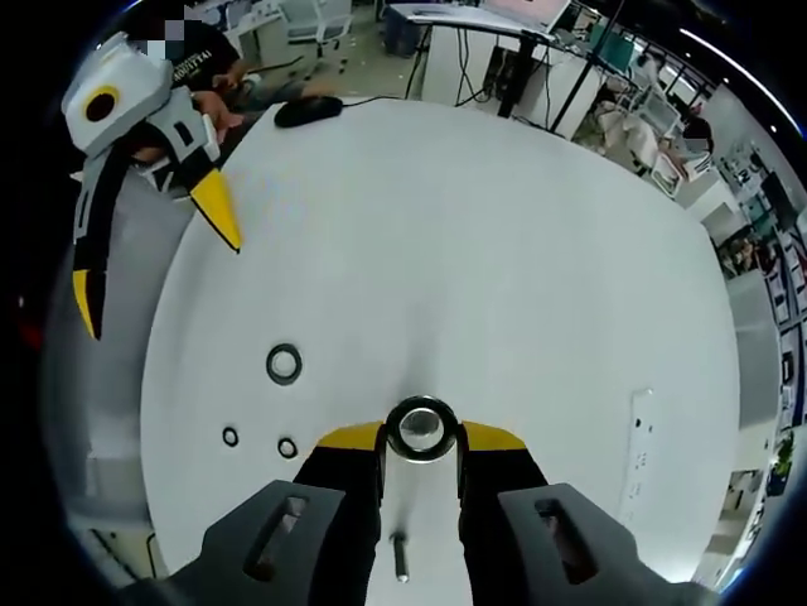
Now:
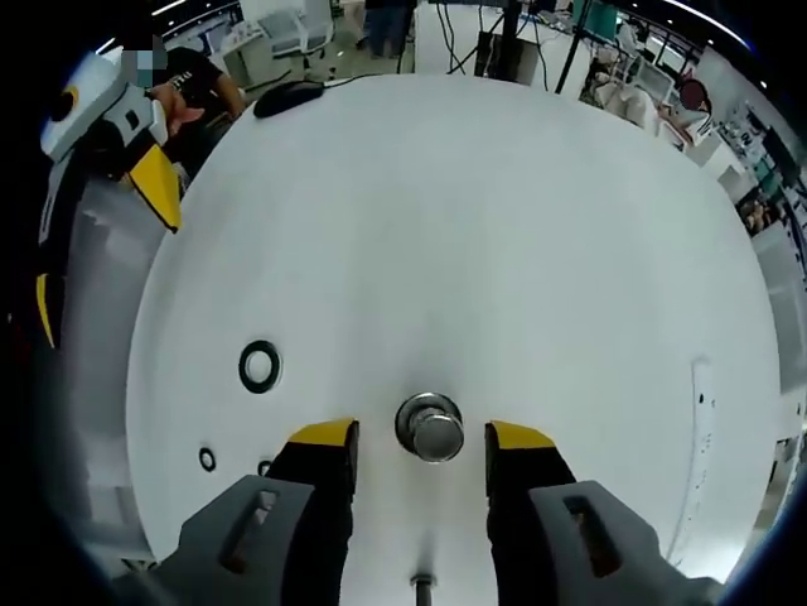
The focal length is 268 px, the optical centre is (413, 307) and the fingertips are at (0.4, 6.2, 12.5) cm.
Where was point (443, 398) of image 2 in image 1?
[431, 401]
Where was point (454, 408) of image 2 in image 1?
[440, 409]
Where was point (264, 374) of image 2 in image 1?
[289, 370]
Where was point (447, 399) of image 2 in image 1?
[434, 402]
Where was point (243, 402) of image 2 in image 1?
[268, 391]
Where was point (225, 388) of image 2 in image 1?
[251, 379]
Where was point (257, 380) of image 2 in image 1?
[283, 374]
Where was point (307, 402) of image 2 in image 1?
[324, 396]
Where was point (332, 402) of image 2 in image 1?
[344, 398]
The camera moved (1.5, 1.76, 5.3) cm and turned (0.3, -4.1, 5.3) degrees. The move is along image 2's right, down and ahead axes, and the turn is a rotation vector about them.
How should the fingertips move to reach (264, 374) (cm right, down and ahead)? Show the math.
Same point in image 1: (289, 370)
Lens distortion: too large to triangulate
Depth by eye: about 15.0 cm
Right of the camera: about -9.6 cm
Down from the camera: about 4.3 cm
From the fingertips = (right, down, depth) - fingertips = (-9.6, 4.3, 15.0) - (0.4, 6.2, 12.5) = (-10.0, -1.9, 2.5) cm
Between the fingers? no
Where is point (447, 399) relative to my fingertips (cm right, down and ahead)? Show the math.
Same point in image 1: (434, 402)
Lens distortion: too large to triangulate
Depth by eye: about 13.3 cm
Right of the camera: about 1.8 cm
Down from the camera: about 4.8 cm
From the fingertips = (right, down, depth) - fingertips = (1.8, 4.8, 13.3) - (0.4, 6.2, 12.5) = (1.4, -1.4, 0.8) cm
Between the fingers? maybe
